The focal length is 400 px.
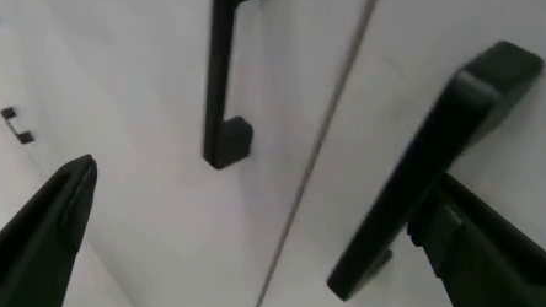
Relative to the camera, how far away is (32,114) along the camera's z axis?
0.626 metres

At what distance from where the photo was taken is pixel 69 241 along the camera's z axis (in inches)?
3.68

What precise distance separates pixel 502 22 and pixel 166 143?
0.675 feet

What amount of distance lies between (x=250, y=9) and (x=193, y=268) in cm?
24.2

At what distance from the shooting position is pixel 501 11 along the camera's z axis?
0.312ft

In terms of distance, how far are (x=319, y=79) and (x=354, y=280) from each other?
70 millimetres

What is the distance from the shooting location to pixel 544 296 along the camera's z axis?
0.248 feet

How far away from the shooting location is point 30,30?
42.1cm

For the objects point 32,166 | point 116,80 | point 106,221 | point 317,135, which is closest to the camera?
point 317,135

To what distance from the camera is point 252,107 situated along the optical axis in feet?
0.572

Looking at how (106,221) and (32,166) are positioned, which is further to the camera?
(32,166)

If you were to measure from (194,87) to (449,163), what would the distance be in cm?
14.0

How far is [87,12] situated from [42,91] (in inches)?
12.17

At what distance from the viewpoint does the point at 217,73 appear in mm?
150

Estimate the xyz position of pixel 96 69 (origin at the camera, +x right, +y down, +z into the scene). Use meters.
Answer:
(-0.140, -0.067, 0.305)

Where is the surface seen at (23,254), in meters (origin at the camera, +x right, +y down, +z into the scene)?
(-0.052, 0.021, 0.075)

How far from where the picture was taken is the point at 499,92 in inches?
3.32

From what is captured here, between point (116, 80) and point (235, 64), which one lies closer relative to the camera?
point (235, 64)

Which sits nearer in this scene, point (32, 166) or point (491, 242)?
point (491, 242)

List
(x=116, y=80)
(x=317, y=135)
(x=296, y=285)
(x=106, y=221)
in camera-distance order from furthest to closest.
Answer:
(x=106, y=221) > (x=116, y=80) > (x=296, y=285) > (x=317, y=135)

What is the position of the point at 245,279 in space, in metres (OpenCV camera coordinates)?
(-0.019, 0.083, 0.257)

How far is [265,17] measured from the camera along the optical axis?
0.147 meters

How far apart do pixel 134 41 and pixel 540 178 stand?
20.9 centimetres
